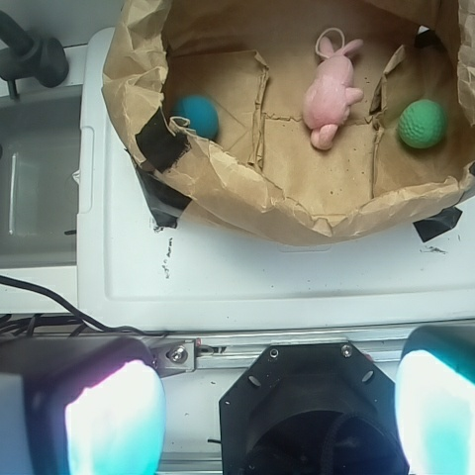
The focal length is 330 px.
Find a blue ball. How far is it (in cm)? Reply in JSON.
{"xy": [198, 109], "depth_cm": 27.8}
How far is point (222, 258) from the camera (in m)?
0.29
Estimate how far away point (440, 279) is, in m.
0.29
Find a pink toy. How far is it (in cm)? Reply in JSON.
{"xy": [332, 94], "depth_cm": 26.8}
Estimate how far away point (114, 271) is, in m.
0.30
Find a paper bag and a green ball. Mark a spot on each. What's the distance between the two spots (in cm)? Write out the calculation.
Paper bag: at (241, 53), depth ≈ 29.7 cm
Green ball: at (422, 128), depth ≈ 26.5 cm
Offset across the image ≈ 17.2 cm
Depth offset = 29.7 − 26.5 = 3.2 cm
Total distance = √(offset across the image² + depth offset²) = √(17.2² + 3.2²) = 17.5 cm
